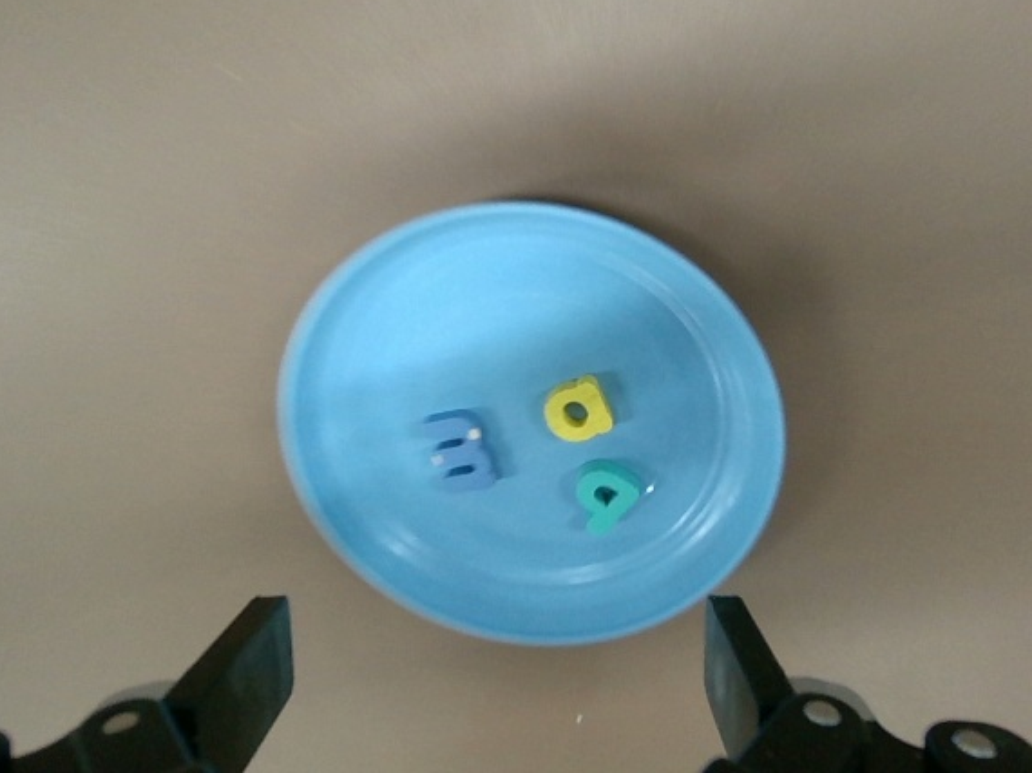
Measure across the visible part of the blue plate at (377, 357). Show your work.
True size ≈ 19.7 cm
Edges: (279, 423), (784, 423)
Size in pixels = 784 - 279 = 505 px
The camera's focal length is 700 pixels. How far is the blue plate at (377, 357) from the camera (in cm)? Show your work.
Depth = focal length · true size / size in pixels = 700 · 19.7 / 505 = 27.3 cm
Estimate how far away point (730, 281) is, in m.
0.266
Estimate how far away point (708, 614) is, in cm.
14.4
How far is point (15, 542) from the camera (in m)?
0.353
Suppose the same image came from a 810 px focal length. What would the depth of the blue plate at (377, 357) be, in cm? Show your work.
Depth = focal length · true size / size in pixels = 810 · 19.7 / 505 = 31.6 cm
